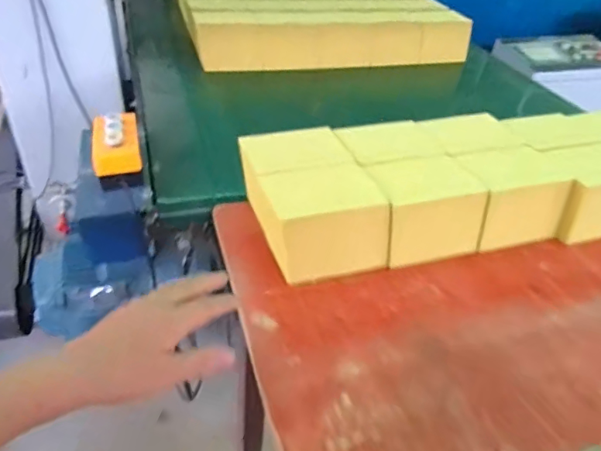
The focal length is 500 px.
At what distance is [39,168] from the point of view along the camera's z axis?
138.8cm

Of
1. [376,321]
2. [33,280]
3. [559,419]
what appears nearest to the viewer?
[559,419]

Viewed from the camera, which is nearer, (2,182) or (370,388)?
(370,388)

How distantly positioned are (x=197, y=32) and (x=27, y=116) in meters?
0.500

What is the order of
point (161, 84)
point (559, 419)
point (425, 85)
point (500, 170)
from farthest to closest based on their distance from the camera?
point (425, 85) > point (161, 84) > point (500, 170) > point (559, 419)

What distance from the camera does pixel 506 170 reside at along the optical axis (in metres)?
0.772

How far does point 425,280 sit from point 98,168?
0.543 m

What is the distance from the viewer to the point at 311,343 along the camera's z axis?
634 mm

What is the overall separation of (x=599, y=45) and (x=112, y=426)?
2291 millimetres

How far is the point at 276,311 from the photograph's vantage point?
2.186 ft

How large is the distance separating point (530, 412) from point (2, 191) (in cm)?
148.4

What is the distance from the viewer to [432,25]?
140.8cm

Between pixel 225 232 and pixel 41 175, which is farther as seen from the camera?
pixel 41 175

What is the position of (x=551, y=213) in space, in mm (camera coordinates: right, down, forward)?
(403, -19, 799)

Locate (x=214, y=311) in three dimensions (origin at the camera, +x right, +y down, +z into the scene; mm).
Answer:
(-75, 76, 436)

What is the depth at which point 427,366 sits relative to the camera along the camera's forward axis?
625 mm

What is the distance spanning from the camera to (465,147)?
0.823 metres

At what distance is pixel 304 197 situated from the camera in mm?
673

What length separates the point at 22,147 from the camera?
1368 millimetres

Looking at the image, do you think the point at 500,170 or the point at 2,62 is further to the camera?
the point at 2,62

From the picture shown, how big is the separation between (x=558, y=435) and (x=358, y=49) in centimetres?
113.3

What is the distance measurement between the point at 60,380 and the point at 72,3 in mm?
1134

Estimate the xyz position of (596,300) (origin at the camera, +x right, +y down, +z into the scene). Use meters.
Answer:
(0.435, 0.110, 0.729)
